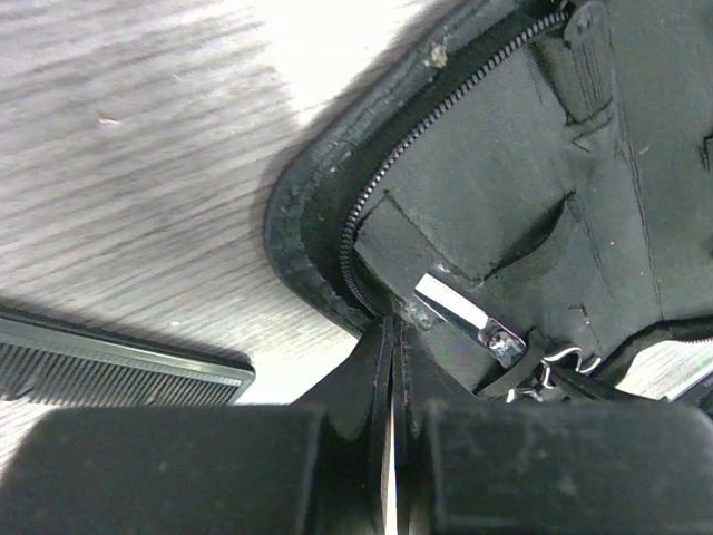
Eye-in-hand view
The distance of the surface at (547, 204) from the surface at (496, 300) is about 4cm.
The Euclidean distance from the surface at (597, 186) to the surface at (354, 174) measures 9cm.
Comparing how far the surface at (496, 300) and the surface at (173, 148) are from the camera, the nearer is the surface at (173, 148).
